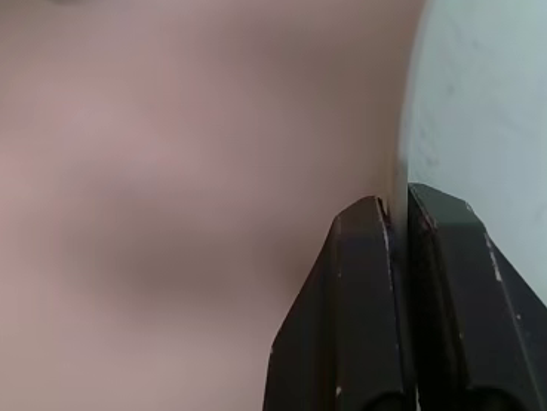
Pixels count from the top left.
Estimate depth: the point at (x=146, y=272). 0.121 m.
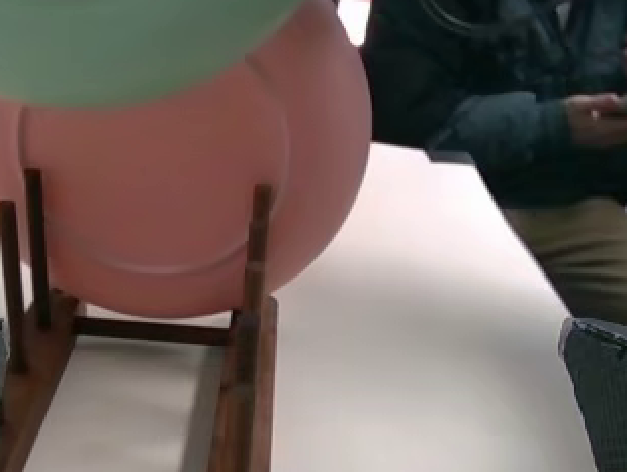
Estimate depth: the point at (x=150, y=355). 0.380 m.
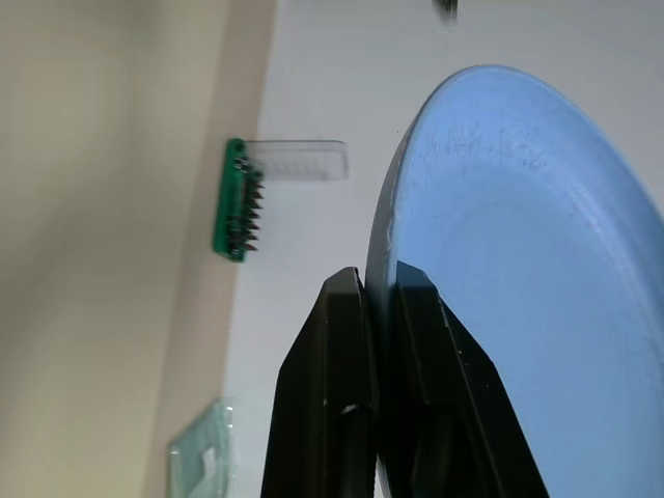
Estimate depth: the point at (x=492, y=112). 0.154 m.
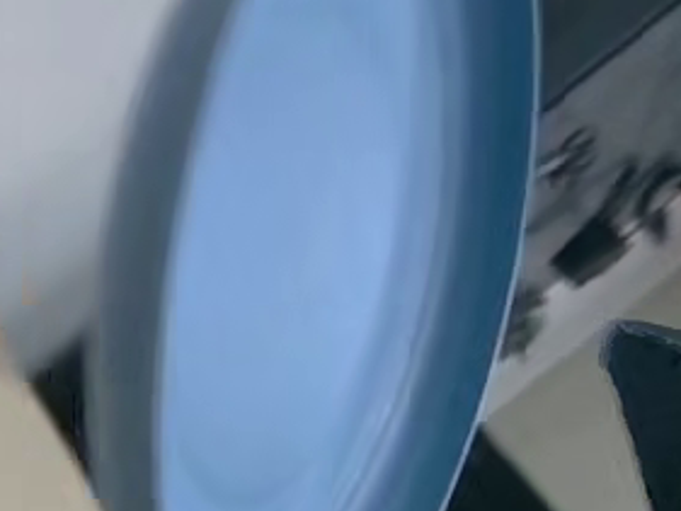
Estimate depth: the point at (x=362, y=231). 0.227 m.
